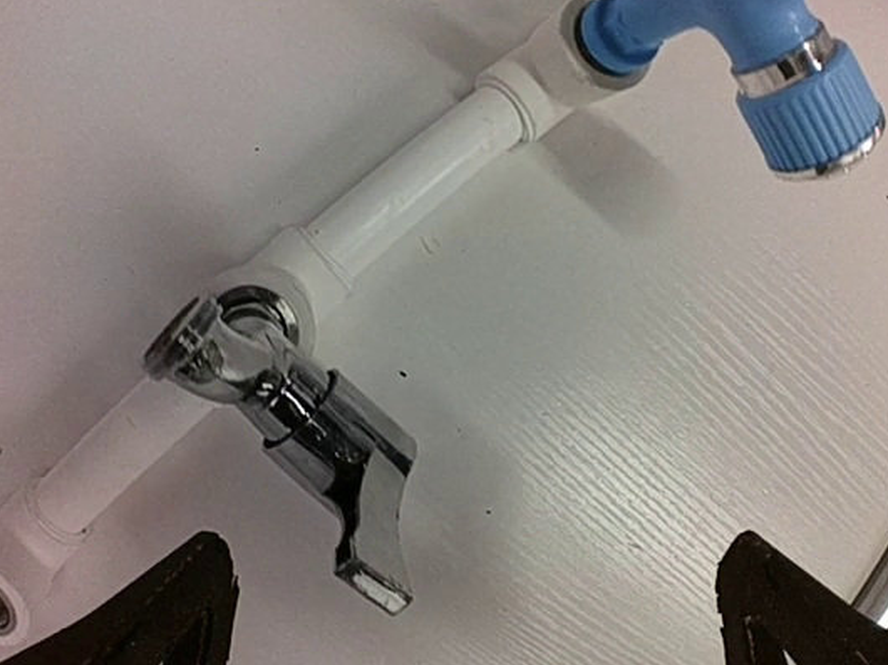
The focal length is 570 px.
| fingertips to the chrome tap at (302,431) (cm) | 6.7 |
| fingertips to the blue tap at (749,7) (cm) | 14.0 |
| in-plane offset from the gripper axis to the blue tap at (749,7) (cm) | right by 6.7, up by 9.7 |
